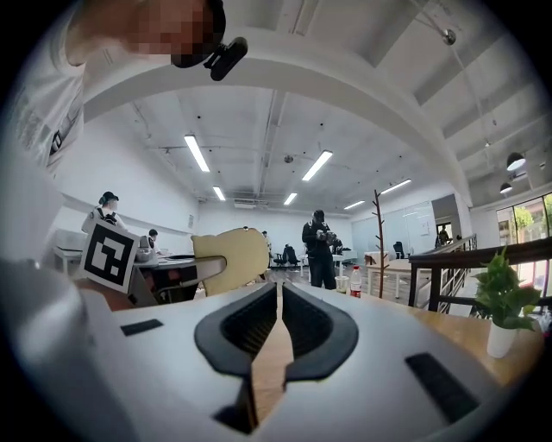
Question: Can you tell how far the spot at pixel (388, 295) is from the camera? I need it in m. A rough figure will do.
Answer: The spot at pixel (388, 295) sits about 2.11 m away.

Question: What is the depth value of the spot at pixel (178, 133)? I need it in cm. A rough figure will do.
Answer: Maybe 225 cm.

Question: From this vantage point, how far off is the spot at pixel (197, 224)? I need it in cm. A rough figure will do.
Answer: Looks like 571 cm.

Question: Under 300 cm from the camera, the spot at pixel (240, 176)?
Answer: No.

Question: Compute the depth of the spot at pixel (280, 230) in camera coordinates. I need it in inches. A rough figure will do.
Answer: It's roughly 249 in from the lens.

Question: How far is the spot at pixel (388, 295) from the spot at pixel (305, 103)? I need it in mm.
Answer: About 4350 mm.

